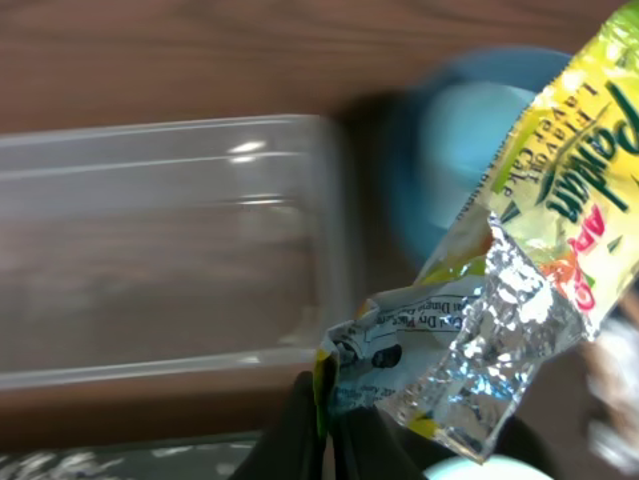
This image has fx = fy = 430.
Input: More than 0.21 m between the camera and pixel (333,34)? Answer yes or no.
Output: Yes
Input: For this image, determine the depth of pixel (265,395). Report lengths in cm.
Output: Pixel (265,395) sits about 28.7 cm away.
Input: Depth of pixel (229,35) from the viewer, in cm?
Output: It's 38.1 cm away.
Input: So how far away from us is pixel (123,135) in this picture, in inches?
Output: Roughly 13.8 in from the viewpoint.
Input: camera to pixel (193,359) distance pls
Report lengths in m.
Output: Roughly 0.295 m from the viewpoint.
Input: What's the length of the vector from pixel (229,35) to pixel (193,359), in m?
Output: Straight line: 0.276 m.
